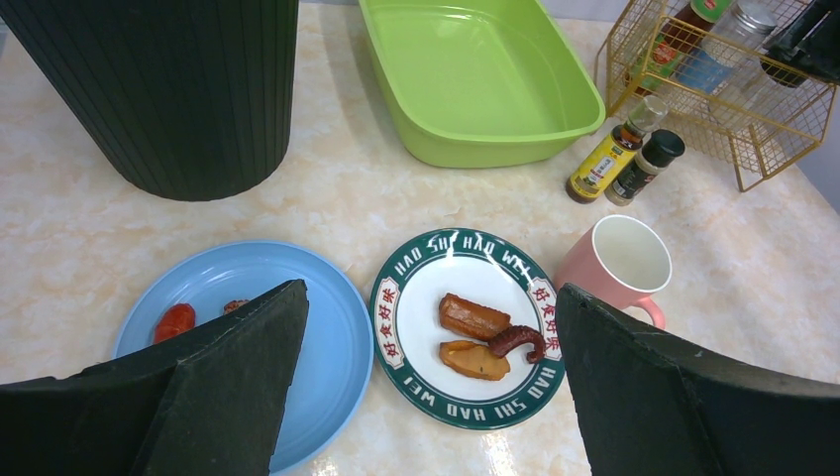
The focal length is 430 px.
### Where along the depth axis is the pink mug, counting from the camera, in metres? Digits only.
0.430

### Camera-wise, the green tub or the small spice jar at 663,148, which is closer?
small spice jar

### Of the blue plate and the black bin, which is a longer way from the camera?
blue plate

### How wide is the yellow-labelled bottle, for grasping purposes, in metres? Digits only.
0.039

